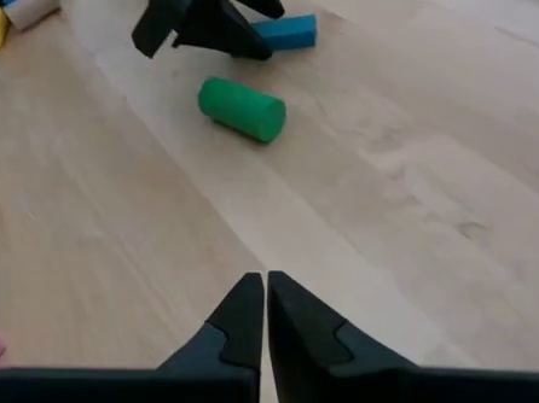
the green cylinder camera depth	26.7 centimetres
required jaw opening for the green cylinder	2.8 centimetres
